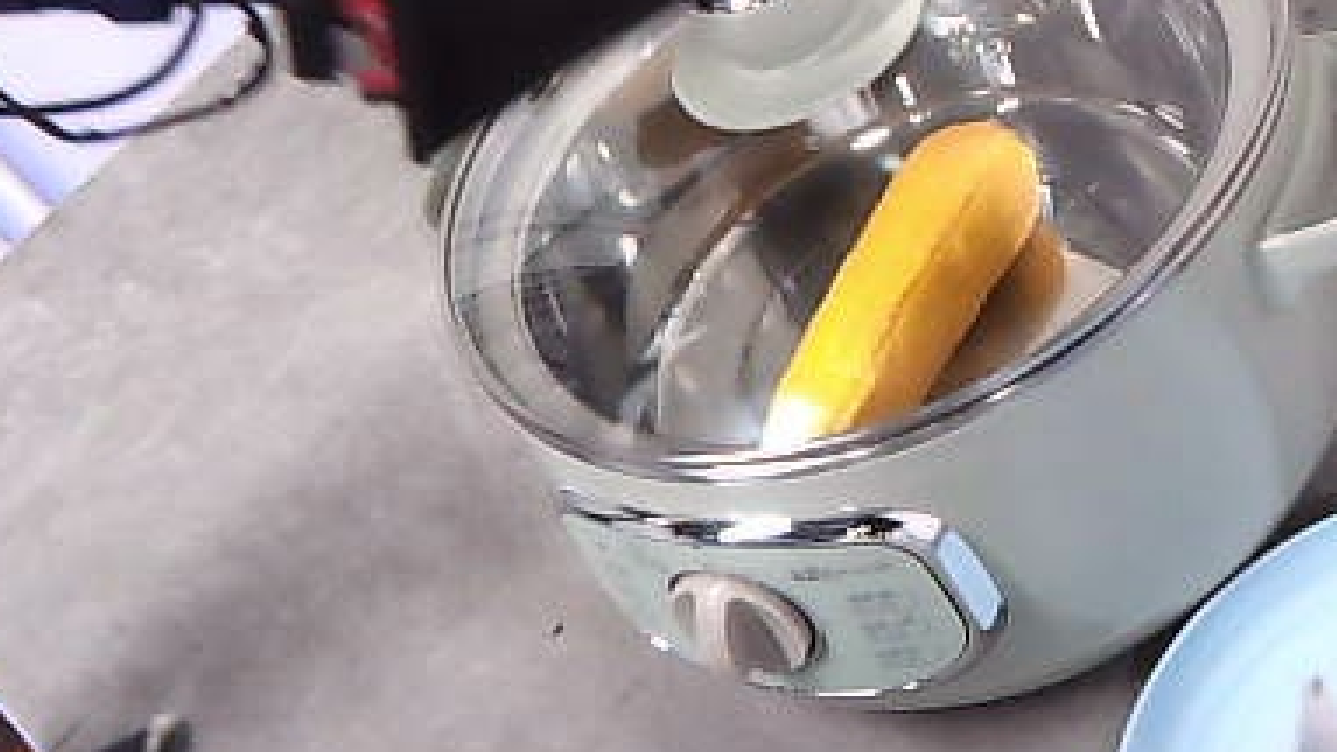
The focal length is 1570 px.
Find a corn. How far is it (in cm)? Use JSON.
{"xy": [957, 215], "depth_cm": 45.5}
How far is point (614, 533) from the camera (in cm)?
40.4
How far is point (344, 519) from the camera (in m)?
0.62
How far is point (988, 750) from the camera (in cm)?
45.1
